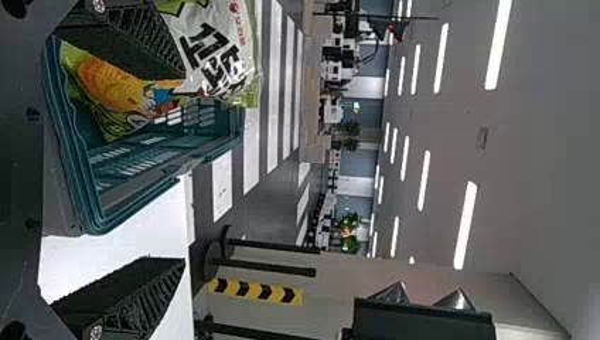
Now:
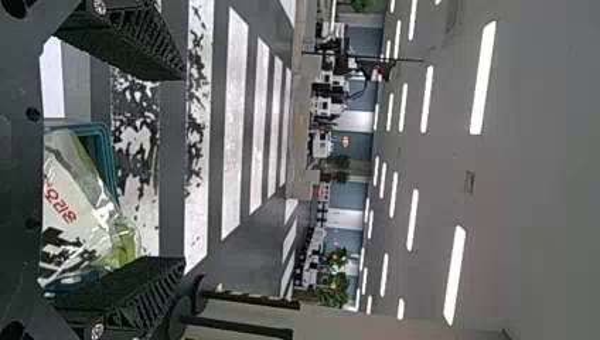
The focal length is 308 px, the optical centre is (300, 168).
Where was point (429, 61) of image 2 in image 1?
[444, 18]
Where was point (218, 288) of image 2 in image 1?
[242, 238]
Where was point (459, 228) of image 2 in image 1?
[470, 184]
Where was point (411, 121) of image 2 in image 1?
[423, 82]
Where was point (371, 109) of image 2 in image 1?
[382, 75]
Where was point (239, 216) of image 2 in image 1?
[258, 175]
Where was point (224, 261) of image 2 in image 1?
[246, 215]
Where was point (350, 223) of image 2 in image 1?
[360, 190]
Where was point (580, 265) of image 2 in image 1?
[588, 204]
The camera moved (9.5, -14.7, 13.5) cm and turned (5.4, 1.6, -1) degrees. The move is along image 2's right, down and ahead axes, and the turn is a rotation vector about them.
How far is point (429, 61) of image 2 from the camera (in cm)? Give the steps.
Same point in image 1: (444, 18)
Lens distortion: small
Without the rotation = (444, 18) rotated by (-5.4, -1.6, 1) degrees = (430, 56)
Parallax in y = 56 - 61 = -5 px, too small to triangulate
Estimated depth ~ 599.9 cm
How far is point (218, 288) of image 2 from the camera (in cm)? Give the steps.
Same point in image 1: (242, 238)
Lens distortion: small
Without the rotation = (242, 238) rotated by (-5.4, -1.6, 1) degrees = (230, 269)
Parallax in y = 269 - 288 = -19 px
Pixels from centre = 269 - 168 = 101 px
Depth = (focal length * move down - pixels from centre * move ahead) / parallax = (308 * (-14.7) - 101 * 13.5) / (-19) = (-4527.6 - 1363.5) / (-19) = -5891.1 / (-19) = 310.1 cm
